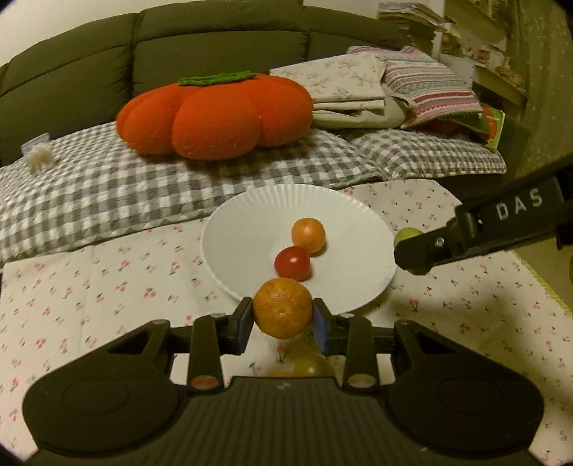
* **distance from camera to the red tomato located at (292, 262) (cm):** 27
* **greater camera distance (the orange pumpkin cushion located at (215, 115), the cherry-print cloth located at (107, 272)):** orange pumpkin cushion
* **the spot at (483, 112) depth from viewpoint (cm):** 54
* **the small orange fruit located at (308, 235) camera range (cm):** 30
